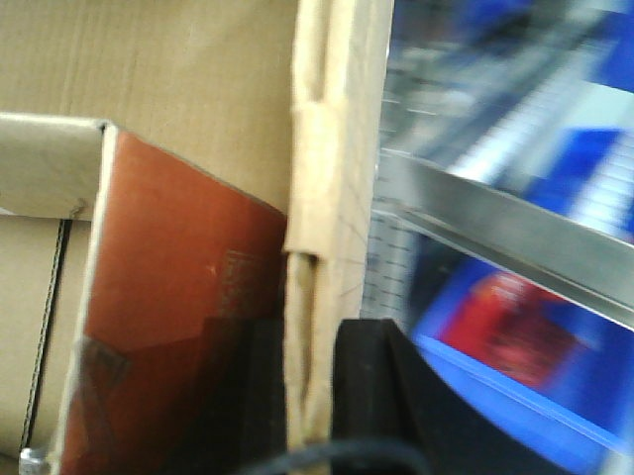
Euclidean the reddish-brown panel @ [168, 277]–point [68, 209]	13.9 cm
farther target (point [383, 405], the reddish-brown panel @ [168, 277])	the reddish-brown panel @ [168, 277]
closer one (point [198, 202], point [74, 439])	point [74, 439]
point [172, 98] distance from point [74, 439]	24.0 cm
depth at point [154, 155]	9.8 cm
